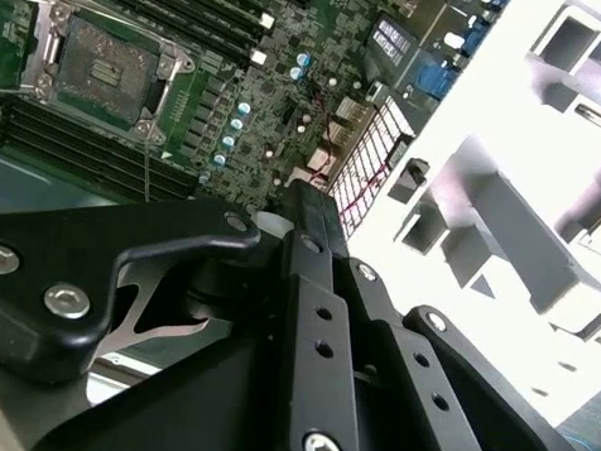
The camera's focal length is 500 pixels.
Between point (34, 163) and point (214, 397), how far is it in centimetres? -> roughly 34.4cm
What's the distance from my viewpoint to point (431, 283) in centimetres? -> roughly 44.1cm
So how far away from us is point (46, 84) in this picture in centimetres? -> roughly 32.4cm
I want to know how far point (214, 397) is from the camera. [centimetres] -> roughly 7.1cm
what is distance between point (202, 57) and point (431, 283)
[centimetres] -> roughly 26.5cm
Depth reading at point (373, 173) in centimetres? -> roughly 24.3cm
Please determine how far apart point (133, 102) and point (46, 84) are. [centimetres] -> roughly 5.8cm
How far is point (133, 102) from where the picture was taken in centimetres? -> roughly 33.4cm
